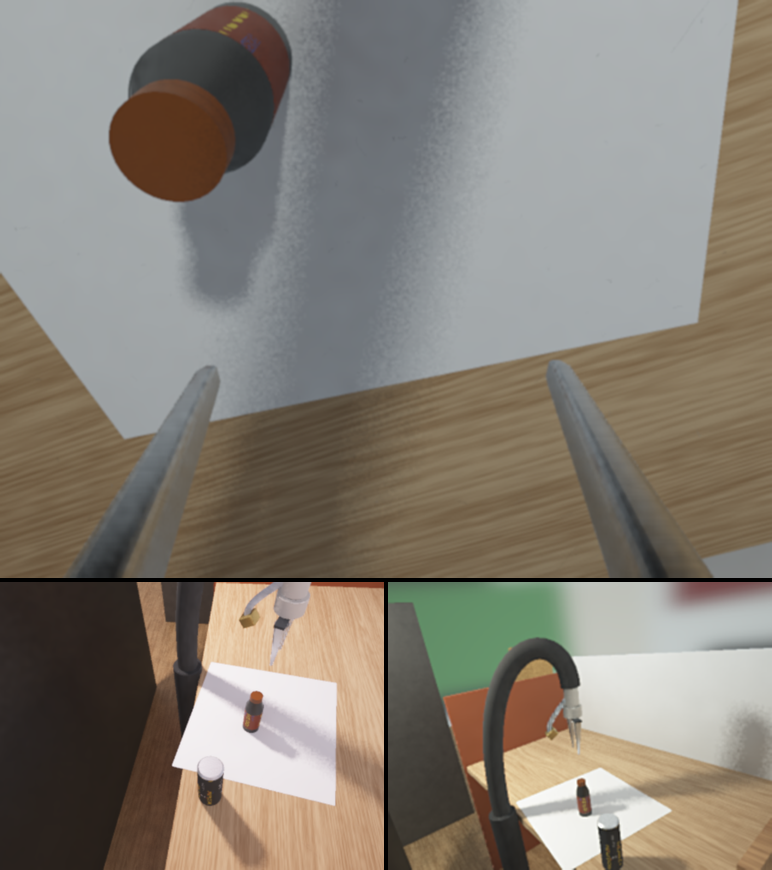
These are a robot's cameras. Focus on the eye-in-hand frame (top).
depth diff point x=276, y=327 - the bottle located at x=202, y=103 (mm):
189
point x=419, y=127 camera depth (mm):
267
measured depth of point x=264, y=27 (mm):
212
